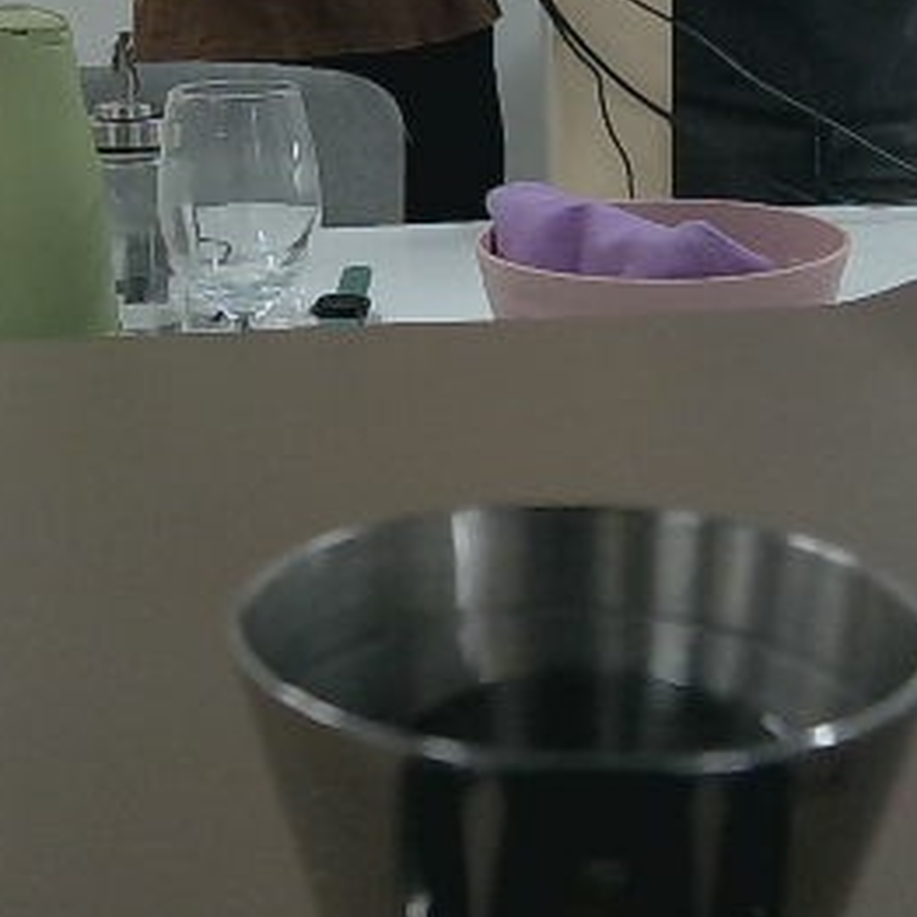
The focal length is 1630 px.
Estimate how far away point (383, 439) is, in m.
0.55
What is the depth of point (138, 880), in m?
0.32
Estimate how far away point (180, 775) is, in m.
0.35
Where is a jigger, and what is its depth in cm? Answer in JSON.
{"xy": [488, 775], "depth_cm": 16.5}
